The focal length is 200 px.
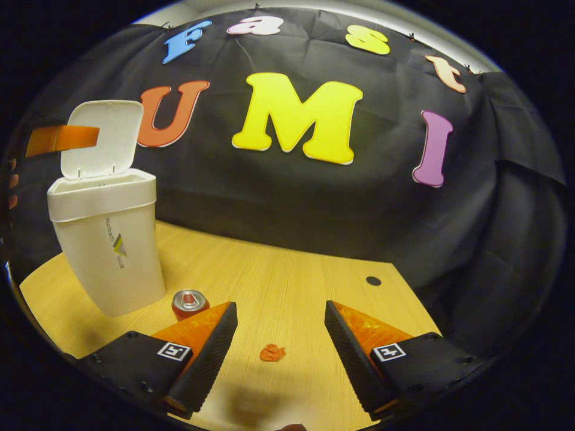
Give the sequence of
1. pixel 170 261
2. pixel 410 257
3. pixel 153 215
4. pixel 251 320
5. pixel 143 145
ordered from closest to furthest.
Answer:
pixel 153 215, pixel 251 320, pixel 170 261, pixel 143 145, pixel 410 257

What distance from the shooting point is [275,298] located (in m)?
0.42

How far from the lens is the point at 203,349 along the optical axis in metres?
0.07

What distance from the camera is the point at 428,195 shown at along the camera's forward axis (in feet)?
1.82

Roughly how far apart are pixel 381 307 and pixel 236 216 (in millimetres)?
555

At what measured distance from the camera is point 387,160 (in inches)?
20.85

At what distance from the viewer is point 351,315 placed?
115mm

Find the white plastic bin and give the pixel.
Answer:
(107, 251)

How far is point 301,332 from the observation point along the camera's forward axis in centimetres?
32.6

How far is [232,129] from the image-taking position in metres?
0.53

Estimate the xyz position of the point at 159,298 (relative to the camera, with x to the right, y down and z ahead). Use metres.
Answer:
(-0.276, 0.201, 0.309)

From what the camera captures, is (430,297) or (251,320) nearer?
(251,320)

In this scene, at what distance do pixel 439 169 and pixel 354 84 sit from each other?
448 millimetres

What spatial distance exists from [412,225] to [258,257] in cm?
56.9

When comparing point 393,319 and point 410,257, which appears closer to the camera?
point 393,319

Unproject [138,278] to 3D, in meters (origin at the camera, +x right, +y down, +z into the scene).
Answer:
(-0.275, 0.130, 0.255)

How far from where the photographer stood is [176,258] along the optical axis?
48.0 centimetres

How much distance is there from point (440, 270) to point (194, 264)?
1.03 m
